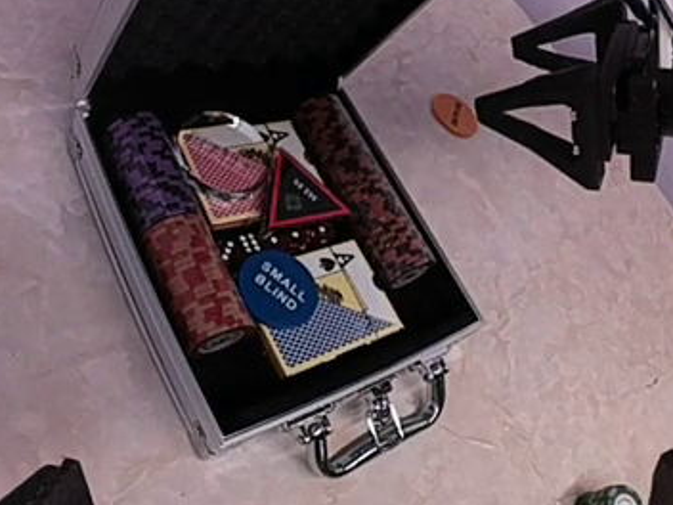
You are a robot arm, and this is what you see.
Where in the image can you see the orange disc? (Use "null" if it's out of view.)
(x=454, y=115)
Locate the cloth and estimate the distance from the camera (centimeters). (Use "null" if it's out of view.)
null
